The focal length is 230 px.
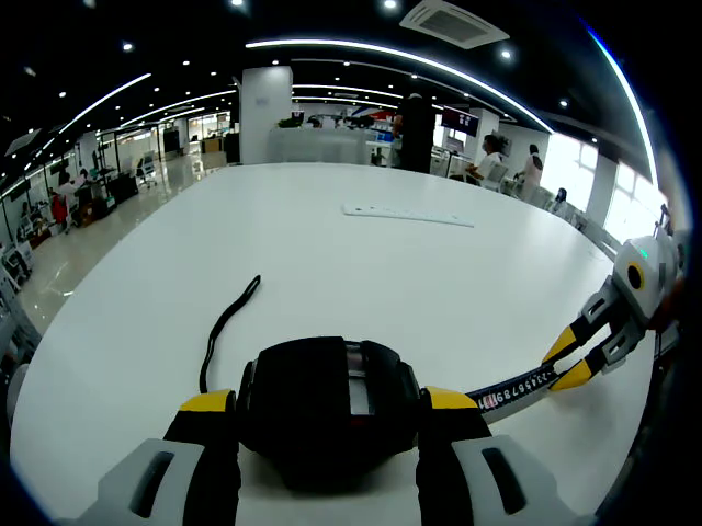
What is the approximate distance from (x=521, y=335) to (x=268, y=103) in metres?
5.601

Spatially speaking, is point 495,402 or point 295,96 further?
point 295,96

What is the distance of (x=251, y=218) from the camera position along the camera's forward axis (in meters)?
0.377

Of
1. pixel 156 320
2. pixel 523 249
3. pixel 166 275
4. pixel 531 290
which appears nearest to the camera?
pixel 156 320

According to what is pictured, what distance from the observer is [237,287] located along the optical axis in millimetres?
235

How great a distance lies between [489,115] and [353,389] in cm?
703.5

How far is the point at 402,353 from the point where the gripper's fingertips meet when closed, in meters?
0.085

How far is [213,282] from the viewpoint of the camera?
237 mm

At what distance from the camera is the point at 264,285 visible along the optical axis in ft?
0.790

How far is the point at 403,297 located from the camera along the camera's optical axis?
0.243 meters

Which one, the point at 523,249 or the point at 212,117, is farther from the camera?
the point at 212,117

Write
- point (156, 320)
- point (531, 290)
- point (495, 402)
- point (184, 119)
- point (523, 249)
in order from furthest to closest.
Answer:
point (184, 119) > point (523, 249) > point (531, 290) > point (156, 320) > point (495, 402)

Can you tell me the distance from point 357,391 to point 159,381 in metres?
0.168

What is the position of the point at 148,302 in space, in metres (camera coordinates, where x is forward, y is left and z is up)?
(0.197, 0.215, -0.028)

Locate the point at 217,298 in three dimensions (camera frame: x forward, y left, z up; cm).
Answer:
(21.8, 12.6, -2.1)

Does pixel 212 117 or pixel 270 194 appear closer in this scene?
pixel 270 194

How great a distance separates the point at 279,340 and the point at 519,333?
0.849 feet

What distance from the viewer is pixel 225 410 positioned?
2.99 inches

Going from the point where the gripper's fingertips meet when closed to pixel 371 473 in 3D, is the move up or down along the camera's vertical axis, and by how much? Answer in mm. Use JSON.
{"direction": "down", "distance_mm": 62}

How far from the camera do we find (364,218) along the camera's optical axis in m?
0.407

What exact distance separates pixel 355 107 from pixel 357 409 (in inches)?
271.76

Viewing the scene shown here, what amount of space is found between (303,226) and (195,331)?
23.6cm

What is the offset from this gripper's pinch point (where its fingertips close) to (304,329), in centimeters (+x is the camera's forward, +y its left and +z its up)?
(8.3, 3.4, 1.4)

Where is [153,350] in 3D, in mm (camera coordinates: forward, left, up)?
(154, 169, -65)

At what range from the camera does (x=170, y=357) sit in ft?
0.502

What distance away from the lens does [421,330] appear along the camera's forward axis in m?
0.207

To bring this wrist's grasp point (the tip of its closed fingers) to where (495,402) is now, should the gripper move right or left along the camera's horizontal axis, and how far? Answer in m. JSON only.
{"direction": "right", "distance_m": 0.113}
